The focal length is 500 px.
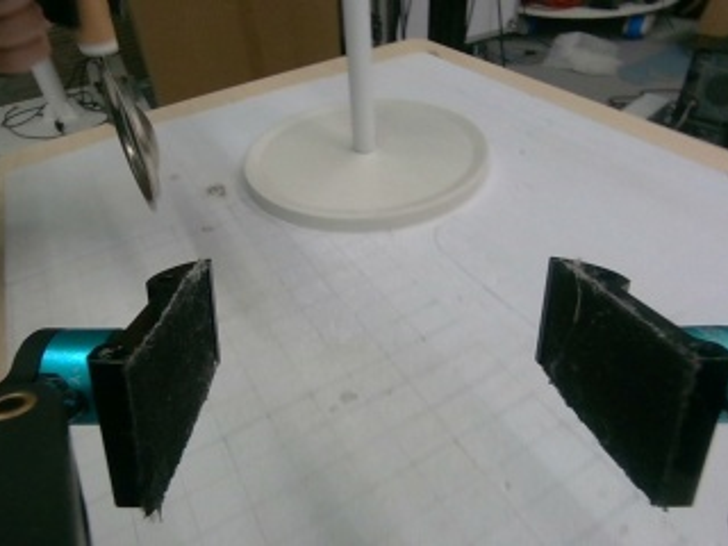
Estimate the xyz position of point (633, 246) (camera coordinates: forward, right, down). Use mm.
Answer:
(326, 171, -17)

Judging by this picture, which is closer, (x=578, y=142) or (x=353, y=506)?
(x=353, y=506)

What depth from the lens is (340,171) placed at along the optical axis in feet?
1.31

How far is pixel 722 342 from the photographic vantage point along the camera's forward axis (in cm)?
7.5

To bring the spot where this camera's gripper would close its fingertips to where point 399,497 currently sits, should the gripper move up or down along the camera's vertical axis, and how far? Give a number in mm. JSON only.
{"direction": "down", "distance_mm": 87}

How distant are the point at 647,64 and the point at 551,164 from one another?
85.09 inches

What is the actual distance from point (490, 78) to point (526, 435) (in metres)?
0.44

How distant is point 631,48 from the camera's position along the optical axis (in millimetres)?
2296

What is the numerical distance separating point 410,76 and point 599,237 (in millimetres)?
337

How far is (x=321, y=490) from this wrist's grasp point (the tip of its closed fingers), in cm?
13.5

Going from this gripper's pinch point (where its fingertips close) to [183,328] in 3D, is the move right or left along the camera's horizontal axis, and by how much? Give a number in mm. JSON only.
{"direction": "left", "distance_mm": 33}

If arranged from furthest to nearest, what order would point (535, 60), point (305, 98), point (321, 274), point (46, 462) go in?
point (535, 60), point (305, 98), point (321, 274), point (46, 462)

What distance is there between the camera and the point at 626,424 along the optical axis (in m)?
0.08

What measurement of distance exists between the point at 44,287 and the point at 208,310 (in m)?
0.29

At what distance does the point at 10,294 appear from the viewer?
324 mm

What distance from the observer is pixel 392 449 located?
0.746 feet

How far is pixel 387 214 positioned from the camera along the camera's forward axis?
13.74 inches

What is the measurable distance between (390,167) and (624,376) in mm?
335

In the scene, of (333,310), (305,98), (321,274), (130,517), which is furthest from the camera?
(305,98)

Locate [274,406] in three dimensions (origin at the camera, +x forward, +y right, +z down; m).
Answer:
(0.247, -0.046, 0.067)

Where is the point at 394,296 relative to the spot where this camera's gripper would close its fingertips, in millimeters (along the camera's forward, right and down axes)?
(190, 18, 6)

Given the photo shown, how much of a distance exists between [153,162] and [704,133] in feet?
5.17

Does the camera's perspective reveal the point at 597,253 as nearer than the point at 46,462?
No

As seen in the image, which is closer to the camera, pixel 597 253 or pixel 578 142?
pixel 597 253

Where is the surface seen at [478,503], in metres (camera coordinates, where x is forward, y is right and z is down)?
(0.208, 0.047, 0.096)

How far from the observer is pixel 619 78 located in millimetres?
2058

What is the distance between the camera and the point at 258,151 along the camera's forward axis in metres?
0.43
